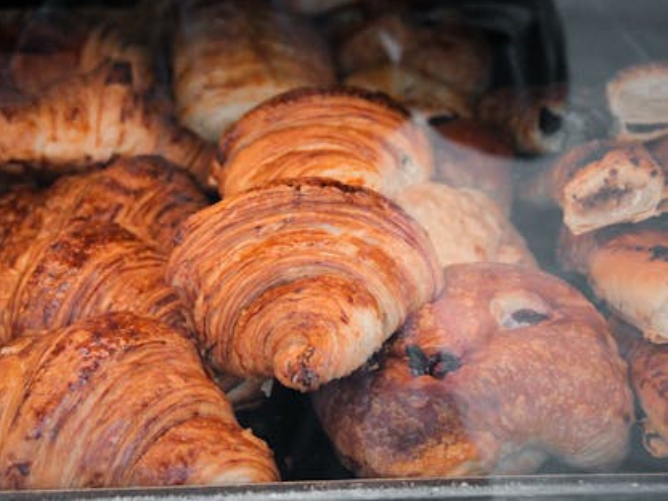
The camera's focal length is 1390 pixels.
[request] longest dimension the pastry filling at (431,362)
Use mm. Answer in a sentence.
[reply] A ruler laid along the pastry filling at (431,362) would read about 21mm.
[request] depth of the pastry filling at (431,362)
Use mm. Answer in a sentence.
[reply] The image puts the pastry filling at (431,362) at a depth of 545mm.
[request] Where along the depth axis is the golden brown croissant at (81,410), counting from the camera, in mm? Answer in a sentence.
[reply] The image puts the golden brown croissant at (81,410) at a depth of 507mm.
